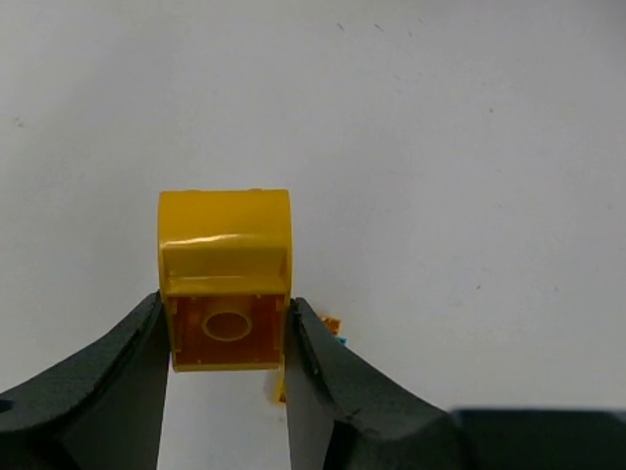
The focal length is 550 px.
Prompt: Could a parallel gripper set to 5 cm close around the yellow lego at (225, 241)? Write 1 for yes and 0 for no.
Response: 1

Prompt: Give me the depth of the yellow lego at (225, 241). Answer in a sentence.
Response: The scene depth at the yellow lego at (225, 241) is 12.3 cm.

